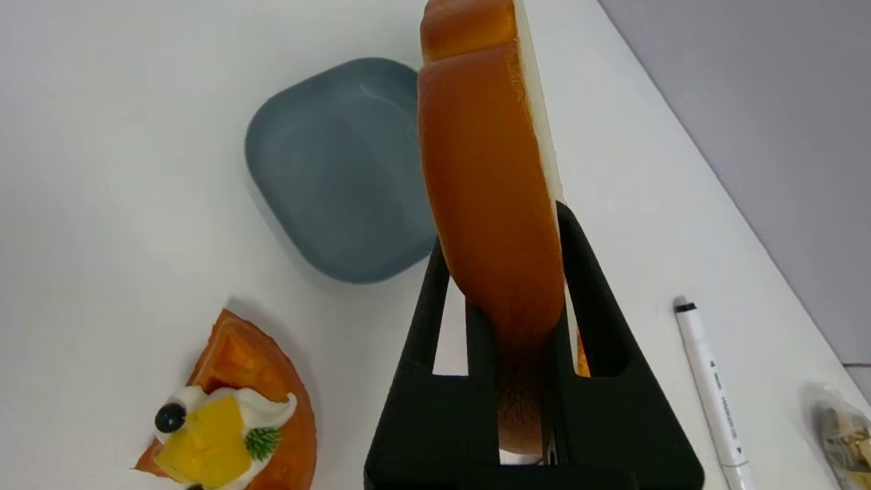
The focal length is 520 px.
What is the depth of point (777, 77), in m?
0.36
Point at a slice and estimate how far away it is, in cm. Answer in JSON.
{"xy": [243, 362], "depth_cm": 26.4}
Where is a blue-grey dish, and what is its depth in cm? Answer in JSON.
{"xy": [331, 139], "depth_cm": 33.7}
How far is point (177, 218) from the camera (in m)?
0.30
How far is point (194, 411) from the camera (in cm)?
24.1
